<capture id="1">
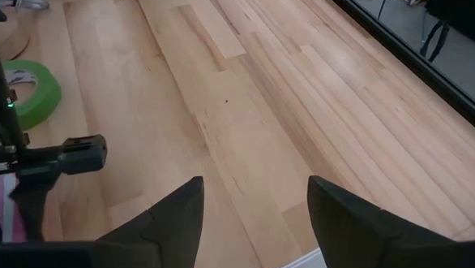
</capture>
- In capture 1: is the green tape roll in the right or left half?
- left
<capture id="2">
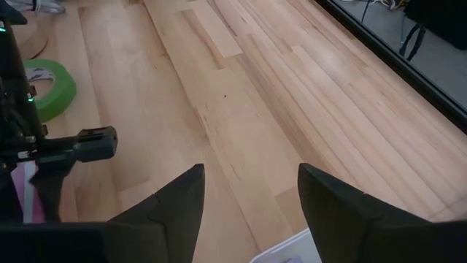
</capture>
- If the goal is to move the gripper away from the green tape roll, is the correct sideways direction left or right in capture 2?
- right
